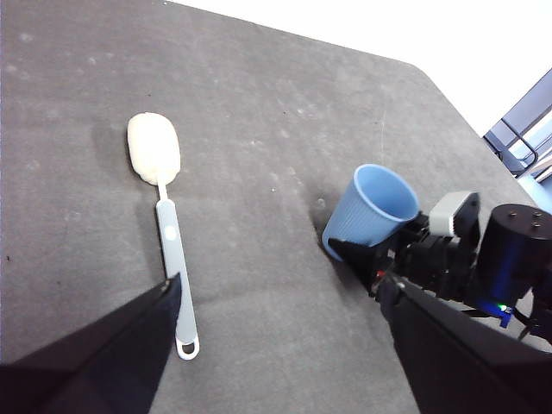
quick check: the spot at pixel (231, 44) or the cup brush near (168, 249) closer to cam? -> The cup brush near (168, 249)
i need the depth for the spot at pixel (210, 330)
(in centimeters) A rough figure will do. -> 38 cm
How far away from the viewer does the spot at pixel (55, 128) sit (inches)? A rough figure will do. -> 18 in
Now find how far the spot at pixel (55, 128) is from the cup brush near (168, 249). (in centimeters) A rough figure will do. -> 20 cm
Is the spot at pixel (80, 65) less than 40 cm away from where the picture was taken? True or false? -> False
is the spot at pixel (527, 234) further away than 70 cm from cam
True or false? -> False
